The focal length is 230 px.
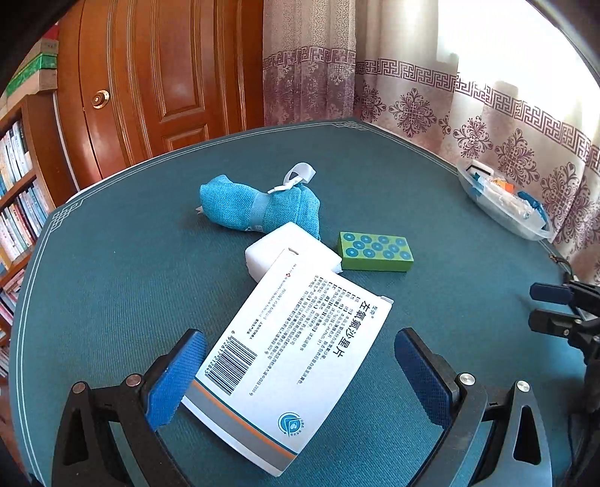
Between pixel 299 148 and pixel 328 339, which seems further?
pixel 299 148

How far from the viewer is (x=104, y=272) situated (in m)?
0.164

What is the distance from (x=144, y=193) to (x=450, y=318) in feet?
1.240

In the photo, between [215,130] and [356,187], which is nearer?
[356,187]

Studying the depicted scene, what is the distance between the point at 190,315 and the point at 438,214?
11.10 inches

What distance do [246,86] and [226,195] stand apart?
0.876 m

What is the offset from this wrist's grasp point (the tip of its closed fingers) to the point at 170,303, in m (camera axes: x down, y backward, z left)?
(-0.005, -0.021, 0.098)

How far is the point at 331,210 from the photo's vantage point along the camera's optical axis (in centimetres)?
23.3

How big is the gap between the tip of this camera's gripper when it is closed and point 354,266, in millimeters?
68

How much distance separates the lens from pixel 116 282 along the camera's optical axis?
0.158 m

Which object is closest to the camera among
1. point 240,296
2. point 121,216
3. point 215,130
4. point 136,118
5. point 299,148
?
point 240,296

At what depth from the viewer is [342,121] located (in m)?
0.511

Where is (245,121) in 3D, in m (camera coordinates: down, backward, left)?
(-0.604, -0.830, 0.239)

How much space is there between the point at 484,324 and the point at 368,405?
12.4 cm

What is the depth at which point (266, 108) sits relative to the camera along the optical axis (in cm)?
74.5

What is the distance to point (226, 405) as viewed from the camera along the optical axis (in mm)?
88

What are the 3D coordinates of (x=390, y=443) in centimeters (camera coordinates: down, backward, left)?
(10.2, -9.4, -5.0)

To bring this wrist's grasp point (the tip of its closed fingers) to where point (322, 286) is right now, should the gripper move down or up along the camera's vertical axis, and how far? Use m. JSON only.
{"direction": "up", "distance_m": 0.023}

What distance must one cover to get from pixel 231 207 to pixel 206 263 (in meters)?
0.051

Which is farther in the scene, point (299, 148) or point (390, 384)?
point (299, 148)

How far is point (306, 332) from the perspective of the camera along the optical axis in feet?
0.340

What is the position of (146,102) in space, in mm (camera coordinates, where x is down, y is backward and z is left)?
(-588, -540, 568)

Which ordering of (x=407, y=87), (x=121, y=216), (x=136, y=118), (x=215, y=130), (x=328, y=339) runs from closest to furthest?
(x=328, y=339) → (x=121, y=216) → (x=407, y=87) → (x=136, y=118) → (x=215, y=130)

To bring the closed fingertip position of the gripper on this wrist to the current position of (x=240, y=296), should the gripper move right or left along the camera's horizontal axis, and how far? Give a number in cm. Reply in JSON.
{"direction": "left", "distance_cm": 4.3}

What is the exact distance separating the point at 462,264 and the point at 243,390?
0.218 metres

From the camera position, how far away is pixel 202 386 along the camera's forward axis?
92 millimetres

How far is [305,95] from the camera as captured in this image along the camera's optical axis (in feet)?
1.642
